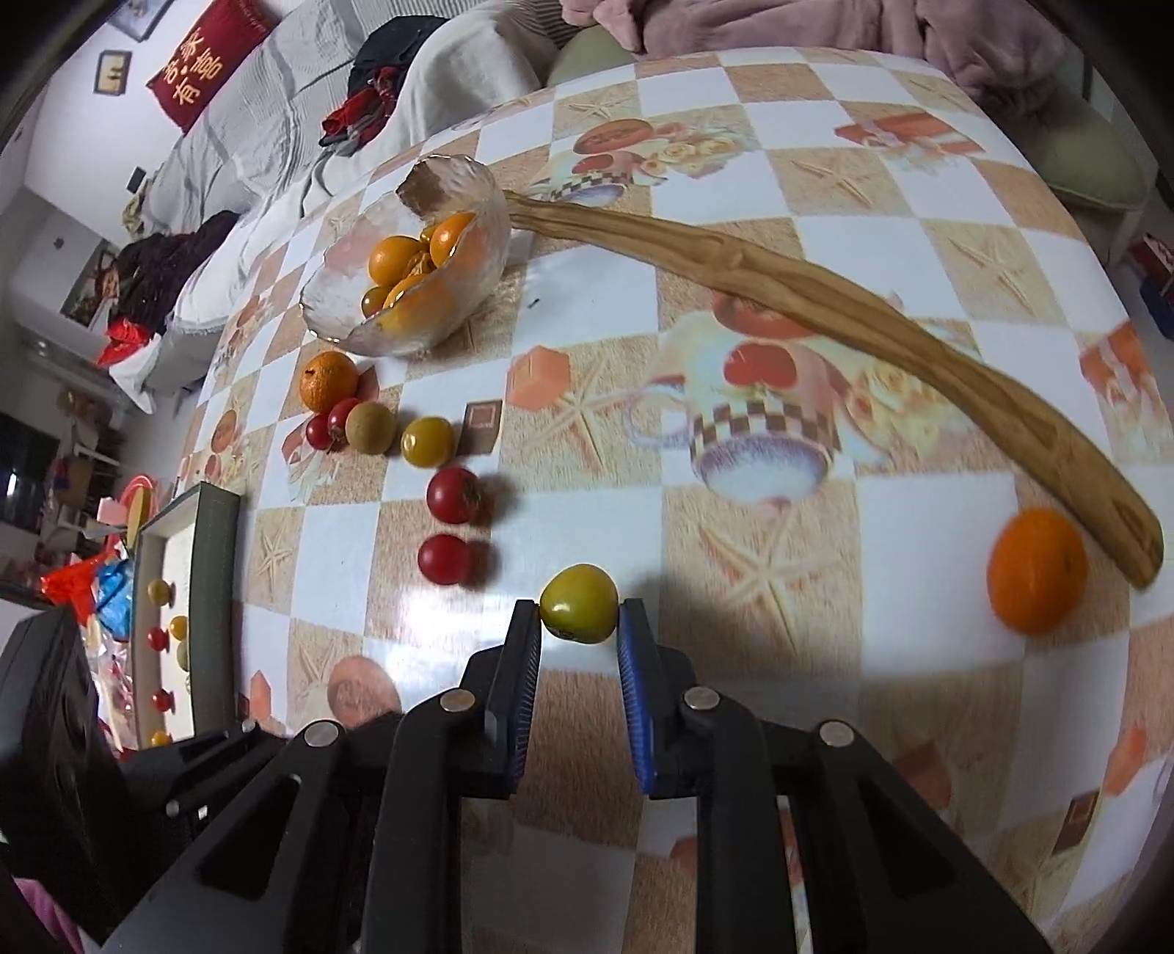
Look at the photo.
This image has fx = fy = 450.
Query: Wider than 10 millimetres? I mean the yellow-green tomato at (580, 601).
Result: yes
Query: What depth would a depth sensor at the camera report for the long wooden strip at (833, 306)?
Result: around 132 millimetres
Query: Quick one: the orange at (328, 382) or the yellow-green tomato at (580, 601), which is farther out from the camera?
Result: the orange
